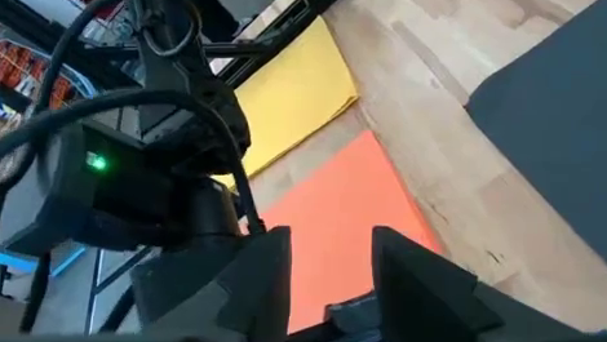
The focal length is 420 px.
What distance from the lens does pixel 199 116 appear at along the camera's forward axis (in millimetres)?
250

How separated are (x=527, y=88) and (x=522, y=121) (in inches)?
1.52

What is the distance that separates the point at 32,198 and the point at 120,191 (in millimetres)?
39

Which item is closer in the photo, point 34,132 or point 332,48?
point 34,132

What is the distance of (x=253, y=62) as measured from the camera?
76.1 centimetres

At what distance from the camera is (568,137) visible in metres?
0.351

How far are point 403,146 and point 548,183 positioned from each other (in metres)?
0.155

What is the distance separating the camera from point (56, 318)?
286.3 centimetres

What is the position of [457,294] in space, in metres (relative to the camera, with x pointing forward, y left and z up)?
(0.068, -0.025, -0.020)

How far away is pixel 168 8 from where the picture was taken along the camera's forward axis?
0.323m

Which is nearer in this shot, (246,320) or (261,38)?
(246,320)

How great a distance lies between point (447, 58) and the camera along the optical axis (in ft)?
1.593

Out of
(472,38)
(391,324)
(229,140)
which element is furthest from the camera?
(472,38)

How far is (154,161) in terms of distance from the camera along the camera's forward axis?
0.785 feet

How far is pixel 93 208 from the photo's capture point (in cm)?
20.1

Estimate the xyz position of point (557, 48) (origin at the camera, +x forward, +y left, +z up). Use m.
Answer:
(0.399, -0.241, 0.116)

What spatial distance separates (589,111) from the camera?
1.147ft

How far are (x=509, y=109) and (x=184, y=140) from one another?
1.014ft

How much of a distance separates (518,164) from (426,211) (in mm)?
90

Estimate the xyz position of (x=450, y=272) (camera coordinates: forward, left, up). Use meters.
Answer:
(0.076, -0.027, -0.019)

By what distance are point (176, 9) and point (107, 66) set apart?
0.451m

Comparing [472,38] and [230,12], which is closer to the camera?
[472,38]

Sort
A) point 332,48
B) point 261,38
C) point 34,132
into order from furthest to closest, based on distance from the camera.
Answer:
point 261,38 → point 332,48 → point 34,132
